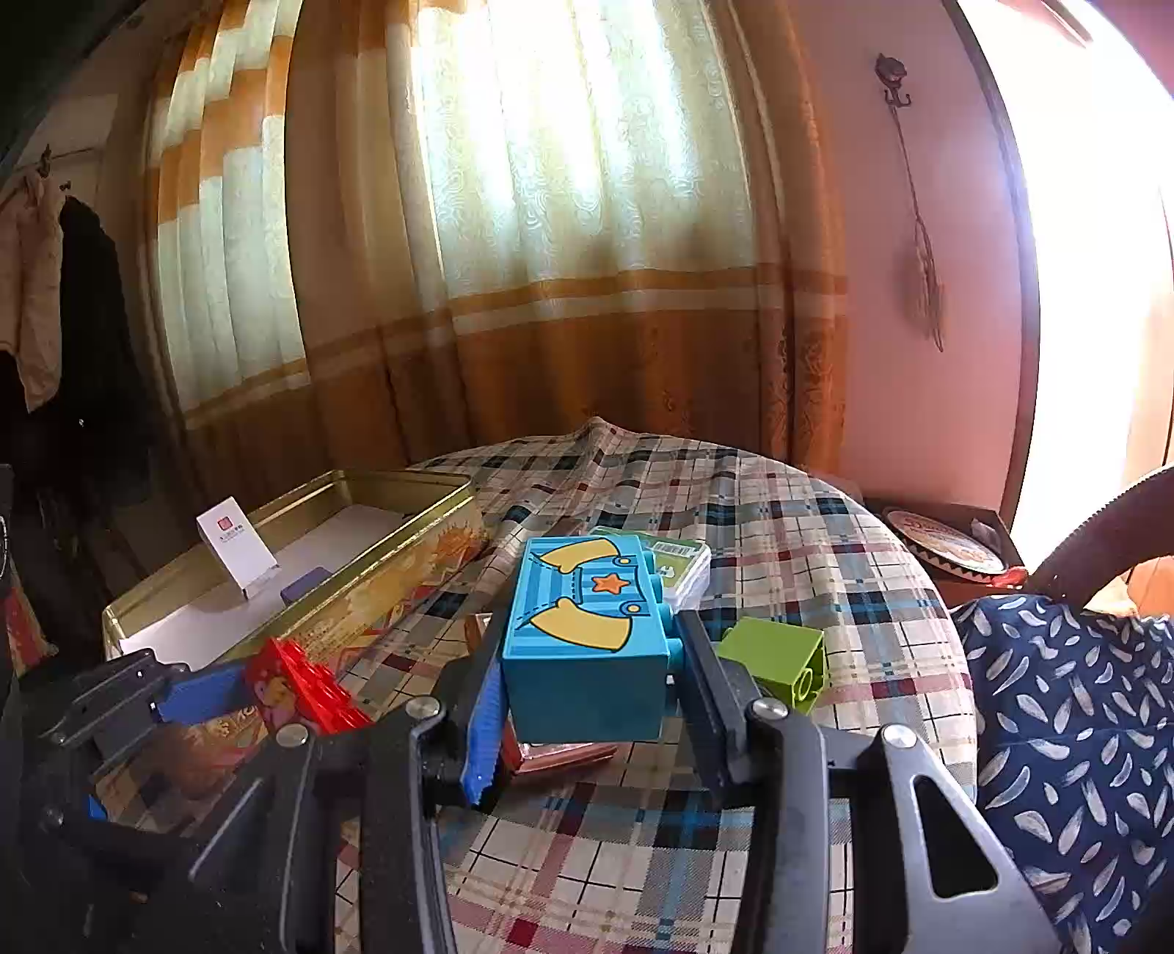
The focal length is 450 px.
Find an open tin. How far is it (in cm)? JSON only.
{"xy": [382, 514], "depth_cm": 38.2}
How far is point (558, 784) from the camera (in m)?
0.148
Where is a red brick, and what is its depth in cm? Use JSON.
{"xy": [305, 687], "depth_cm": 10.4}
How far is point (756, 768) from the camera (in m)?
0.066
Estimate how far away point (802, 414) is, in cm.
59.7
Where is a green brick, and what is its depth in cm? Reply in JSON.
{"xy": [778, 657], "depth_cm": 15.0}
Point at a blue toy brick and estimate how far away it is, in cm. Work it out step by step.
Position in the image: (588, 646)
Edge pixels: (504, 641), (666, 636)
Apparent span = sqrt((666 - 504)^2 + (641 - 636)^2) = 162 px
Actual span ≈ 3.8 cm
Distance = focal length * actual span / apparent span = 450 * 3.8 / 162 = 10.6 cm
